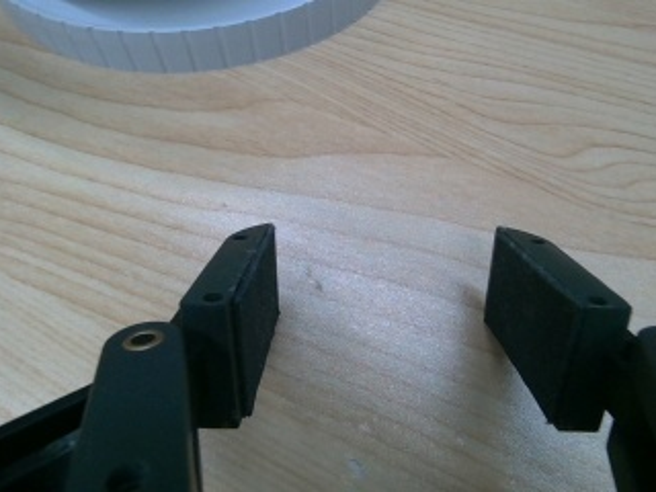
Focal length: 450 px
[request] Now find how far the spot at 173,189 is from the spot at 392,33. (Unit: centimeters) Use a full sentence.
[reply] The distance from the spot at 392,33 to the spot at 173,189 is 10cm.
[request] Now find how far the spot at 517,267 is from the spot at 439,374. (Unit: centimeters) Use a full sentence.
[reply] The distance from the spot at 439,374 to the spot at 517,267 is 3cm.
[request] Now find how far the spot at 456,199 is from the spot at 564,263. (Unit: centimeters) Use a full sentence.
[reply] The distance from the spot at 564,263 to the spot at 456,199 is 5cm.
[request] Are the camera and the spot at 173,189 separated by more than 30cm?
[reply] Nope.
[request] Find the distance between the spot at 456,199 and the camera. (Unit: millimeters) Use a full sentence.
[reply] Looking through the camera, the spot at 456,199 is about 124mm away.
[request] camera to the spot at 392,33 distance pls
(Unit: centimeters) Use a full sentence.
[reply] The camera is separated from the spot at 392,33 by 16cm.
